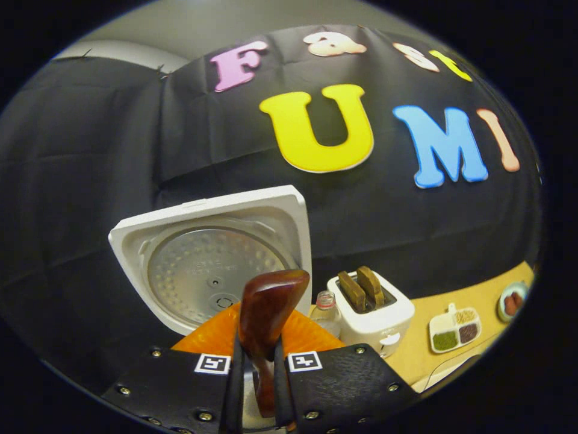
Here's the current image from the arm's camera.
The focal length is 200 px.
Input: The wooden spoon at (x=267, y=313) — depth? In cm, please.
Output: Approx. 7.3 cm
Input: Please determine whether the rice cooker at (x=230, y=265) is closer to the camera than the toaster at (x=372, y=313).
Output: Yes
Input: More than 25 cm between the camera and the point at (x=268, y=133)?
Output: Yes
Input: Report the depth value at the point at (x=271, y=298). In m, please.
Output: Approx. 0.072 m
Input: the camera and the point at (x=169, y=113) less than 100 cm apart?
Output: Yes
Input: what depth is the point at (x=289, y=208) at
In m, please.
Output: Approx. 0.179 m
